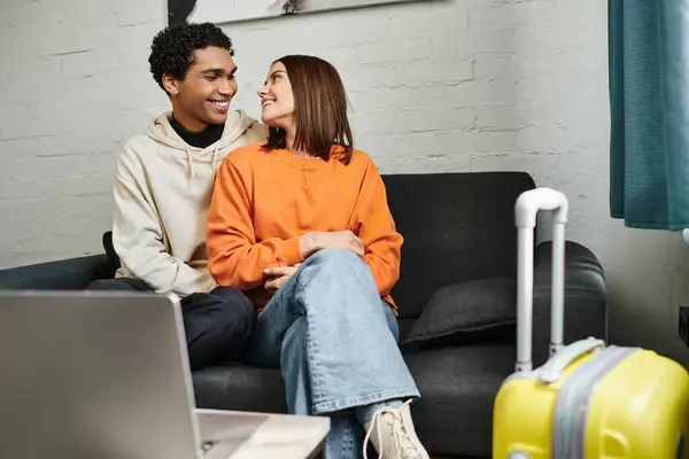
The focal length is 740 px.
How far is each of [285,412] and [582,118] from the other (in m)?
1.27

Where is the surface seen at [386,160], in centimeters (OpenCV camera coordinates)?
(13, -22, 232)

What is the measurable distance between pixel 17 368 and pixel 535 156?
5.82 ft

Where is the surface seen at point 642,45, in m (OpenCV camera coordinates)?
(0.58, -0.36, 1.43)

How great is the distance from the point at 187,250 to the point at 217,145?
30 cm

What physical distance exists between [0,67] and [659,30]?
234cm

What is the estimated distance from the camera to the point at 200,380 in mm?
1544

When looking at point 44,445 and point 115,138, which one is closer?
point 44,445

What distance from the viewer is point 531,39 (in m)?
2.17

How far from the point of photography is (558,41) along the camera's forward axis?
2152 millimetres

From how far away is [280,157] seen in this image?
6.02 ft

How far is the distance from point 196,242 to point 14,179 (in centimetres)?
117

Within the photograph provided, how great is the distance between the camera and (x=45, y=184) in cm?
271

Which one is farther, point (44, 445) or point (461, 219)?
point (461, 219)

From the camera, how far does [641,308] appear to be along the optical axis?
215cm

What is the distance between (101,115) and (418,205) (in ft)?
4.11

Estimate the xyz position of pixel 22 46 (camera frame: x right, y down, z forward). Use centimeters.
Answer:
(-118, -67, 270)

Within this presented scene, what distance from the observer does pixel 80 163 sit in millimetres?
2654

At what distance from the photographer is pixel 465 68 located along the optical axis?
2223 mm

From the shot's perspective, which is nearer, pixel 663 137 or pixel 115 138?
pixel 663 137

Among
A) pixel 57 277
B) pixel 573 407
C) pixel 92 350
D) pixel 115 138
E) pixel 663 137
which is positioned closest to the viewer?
pixel 92 350

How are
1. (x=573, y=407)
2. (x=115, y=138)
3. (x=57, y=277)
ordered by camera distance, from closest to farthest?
(x=573, y=407)
(x=57, y=277)
(x=115, y=138)

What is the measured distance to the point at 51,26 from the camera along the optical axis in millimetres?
2656
